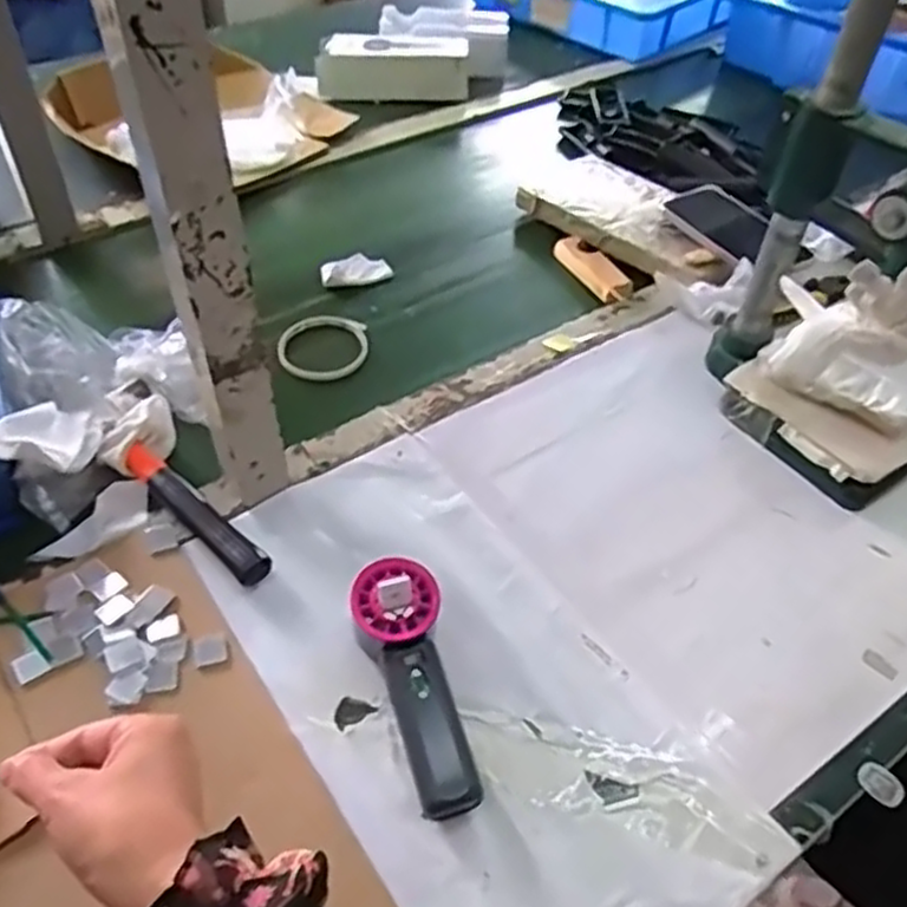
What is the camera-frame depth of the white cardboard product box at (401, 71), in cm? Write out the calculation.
Opposite edges: (315, 66), (467, 69)
True size across the line of sight: about 20.8 cm
Apparent size = sqrt((467 - 315)^2 + (69 - 66)^2) = 152 px
Focal length: about 820 px
Depth = focal length * true size / apparent size = 820 * 20.8 / 152 = 112.2 cm
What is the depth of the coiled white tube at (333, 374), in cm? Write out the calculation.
Opposite edges: (277, 348), (369, 348)
True size across the line of sight: about 8.8 cm
Apparent size = 369 - 277 = 92 px
Depth = focal length * true size / apparent size = 820 * 8.8 / 92 = 78.4 cm
